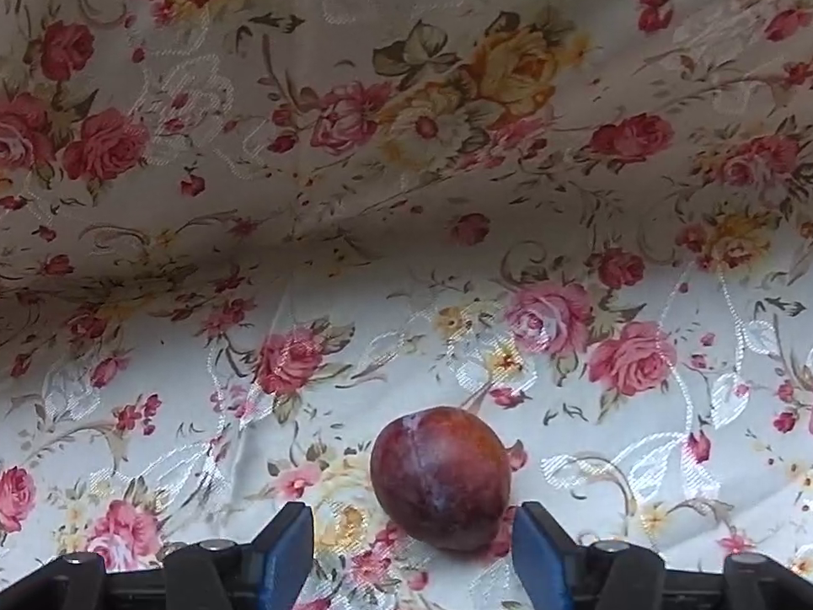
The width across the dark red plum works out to 0.039 metres.
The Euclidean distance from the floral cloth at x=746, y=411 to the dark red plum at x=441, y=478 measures 0.105 metres.
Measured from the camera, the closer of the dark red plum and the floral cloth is the dark red plum.
